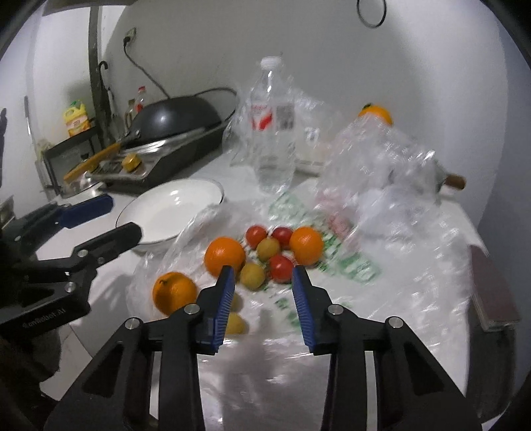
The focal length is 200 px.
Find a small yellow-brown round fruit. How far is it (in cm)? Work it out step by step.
Pixel: (253, 274)
Edges: (243, 267), (262, 284)
Size in the image = √((262 - 243)² + (284 - 267)²) = 25 px
Real size ≈ 2.4 cm
Depth = focal length × real size / size in the image = 200 × 2.4 / 25 = 19.2 cm
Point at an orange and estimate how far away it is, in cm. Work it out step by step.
Pixel: (307, 244)
Edges: (299, 227), (315, 262)
Size in the image = √((315 - 299)² + (262 - 227)²) = 38 px
Real size ≈ 4.0 cm
Depth = focal length × real size / size in the image = 200 × 4.0 / 38 = 21.1 cm
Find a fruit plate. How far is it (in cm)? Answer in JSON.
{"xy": [163, 211], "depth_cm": 31.3}
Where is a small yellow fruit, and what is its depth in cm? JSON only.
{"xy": [236, 325], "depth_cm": 14.5}
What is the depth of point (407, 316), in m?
0.121
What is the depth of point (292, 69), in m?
0.491
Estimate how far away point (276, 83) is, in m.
0.256
